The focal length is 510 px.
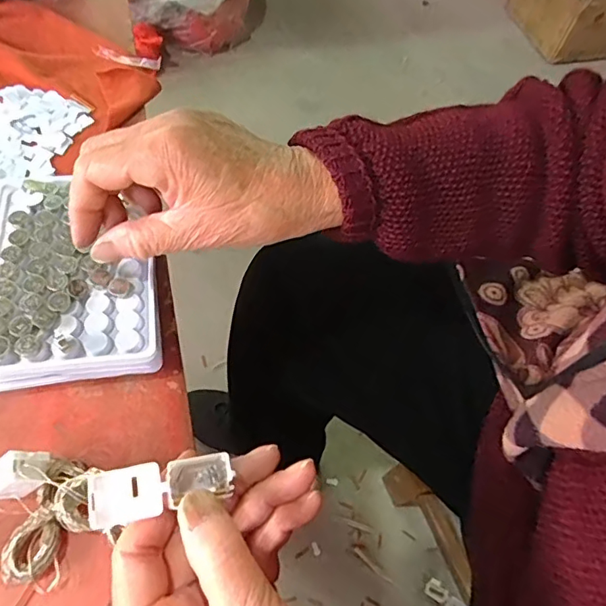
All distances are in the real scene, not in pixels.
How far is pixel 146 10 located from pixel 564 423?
128.6 centimetres

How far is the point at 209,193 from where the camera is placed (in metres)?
0.246

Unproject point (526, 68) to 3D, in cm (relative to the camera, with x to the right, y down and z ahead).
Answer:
(59.0, -62.6, 135.3)

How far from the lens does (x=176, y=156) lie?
23.7 cm

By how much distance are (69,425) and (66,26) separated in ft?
1.171

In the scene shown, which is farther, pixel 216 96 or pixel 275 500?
pixel 216 96

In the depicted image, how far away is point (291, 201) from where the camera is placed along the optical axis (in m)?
0.260

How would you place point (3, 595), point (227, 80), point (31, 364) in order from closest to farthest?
point (3, 595) < point (31, 364) < point (227, 80)

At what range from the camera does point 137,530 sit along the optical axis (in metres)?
0.205

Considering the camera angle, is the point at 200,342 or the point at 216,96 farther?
the point at 216,96

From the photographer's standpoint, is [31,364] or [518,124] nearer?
[31,364]

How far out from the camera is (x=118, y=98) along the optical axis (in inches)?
15.20

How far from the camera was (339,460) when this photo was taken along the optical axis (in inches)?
31.25

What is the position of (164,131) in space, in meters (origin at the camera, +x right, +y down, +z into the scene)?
(-0.067, -0.083, 0.237)

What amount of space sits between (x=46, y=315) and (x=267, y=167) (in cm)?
13.9

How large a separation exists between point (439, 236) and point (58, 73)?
12.94 inches

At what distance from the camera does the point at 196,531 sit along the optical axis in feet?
0.627

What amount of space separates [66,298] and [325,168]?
6.10 inches

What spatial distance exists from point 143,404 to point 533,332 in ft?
0.914

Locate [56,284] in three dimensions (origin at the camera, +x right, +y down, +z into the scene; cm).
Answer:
(-13.5, -1.0, 27.1)

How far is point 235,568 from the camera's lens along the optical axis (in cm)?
18.2

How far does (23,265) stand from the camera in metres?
0.274

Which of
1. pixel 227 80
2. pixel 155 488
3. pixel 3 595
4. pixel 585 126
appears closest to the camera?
pixel 155 488
